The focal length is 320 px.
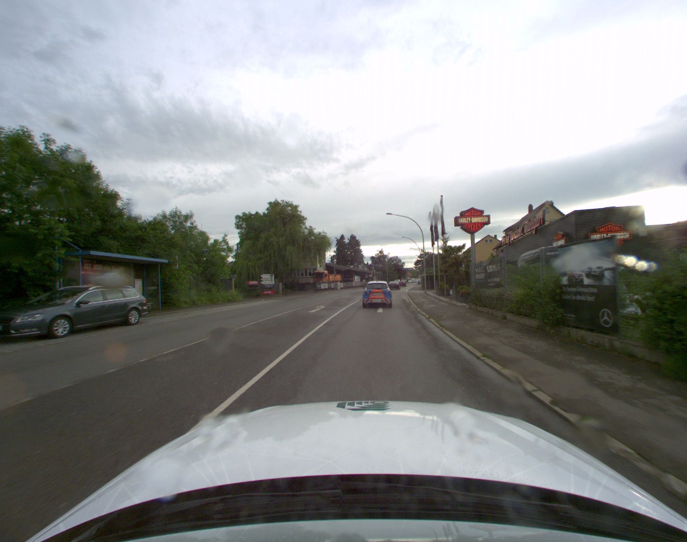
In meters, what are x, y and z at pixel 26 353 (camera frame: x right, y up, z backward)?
(-6.73, -1.74, -7.09)

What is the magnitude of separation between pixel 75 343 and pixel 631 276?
39.8 feet

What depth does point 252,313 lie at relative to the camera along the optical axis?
50.4 ft

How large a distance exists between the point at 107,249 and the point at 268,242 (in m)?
31.0

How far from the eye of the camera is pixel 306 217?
58506 millimetres

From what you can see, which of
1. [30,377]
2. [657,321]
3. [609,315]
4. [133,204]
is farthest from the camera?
[133,204]

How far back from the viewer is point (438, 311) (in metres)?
13.7

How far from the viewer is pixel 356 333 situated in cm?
899

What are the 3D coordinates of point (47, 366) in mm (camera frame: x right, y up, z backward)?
(-5366, -1719, -6046)

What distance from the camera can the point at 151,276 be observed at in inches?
748

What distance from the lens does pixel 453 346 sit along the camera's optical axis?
703 centimetres

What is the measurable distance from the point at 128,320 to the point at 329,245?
135 ft

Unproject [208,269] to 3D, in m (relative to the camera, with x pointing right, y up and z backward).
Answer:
(-11.66, 0.13, -28.45)

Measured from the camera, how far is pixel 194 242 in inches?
1017

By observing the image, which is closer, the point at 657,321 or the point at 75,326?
the point at 657,321

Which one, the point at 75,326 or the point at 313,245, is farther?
the point at 313,245

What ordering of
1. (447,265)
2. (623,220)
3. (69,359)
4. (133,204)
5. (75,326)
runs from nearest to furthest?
(69,359)
(75,326)
(623,220)
(133,204)
(447,265)

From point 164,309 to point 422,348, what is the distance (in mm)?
16391

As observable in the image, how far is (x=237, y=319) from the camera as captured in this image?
13235 mm

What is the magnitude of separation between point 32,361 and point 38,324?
357 cm

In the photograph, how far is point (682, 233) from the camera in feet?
14.2

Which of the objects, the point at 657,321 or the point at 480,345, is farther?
the point at 480,345

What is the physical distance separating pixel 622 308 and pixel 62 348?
11501 mm
